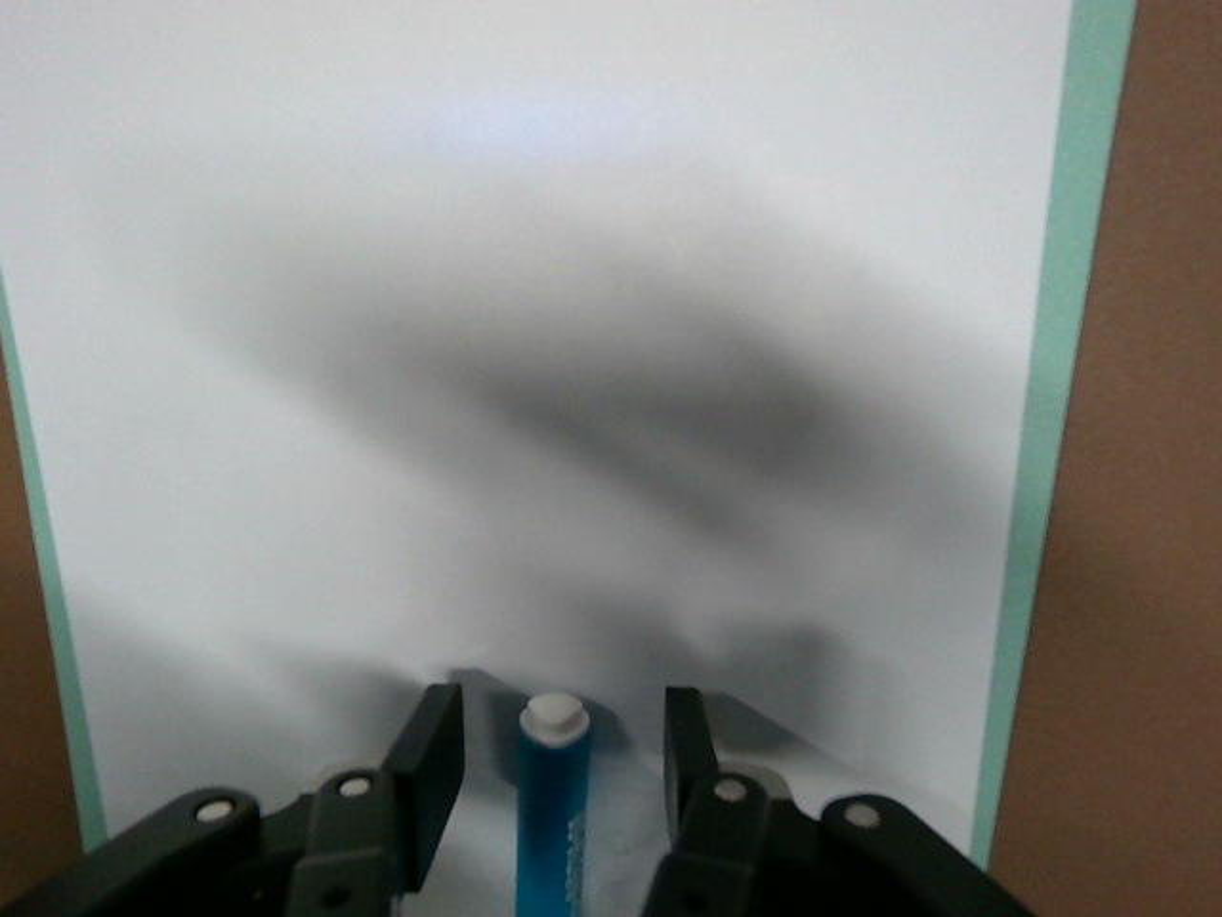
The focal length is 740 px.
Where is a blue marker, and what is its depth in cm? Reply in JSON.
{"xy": [552, 812], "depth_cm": 15.9}
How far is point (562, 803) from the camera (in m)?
0.158
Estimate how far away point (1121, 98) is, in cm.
13.0
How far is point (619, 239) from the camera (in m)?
0.143
